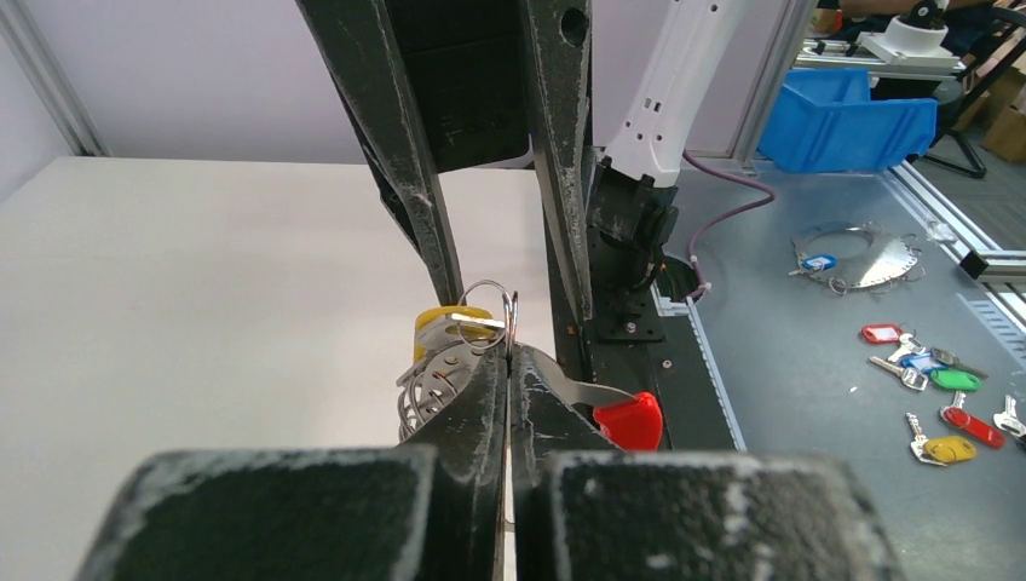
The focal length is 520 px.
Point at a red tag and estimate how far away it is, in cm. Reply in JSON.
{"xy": [885, 332], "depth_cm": 56.8}
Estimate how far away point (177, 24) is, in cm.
69.2
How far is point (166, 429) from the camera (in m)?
0.450
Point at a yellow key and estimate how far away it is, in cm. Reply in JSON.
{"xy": [949, 448], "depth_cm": 46.2}
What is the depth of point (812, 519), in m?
0.031
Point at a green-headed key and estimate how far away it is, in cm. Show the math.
Location: (956, 380)
Edges: (930, 378), (981, 382)
Apparent span = √((981 − 930)² + (382 − 378)²) = 51 px
Physical span ≈ 5.3 cm
Distance from the camera = focal length × physical span / apparent span = 520 × 5.3 / 51 = 54.0 cm
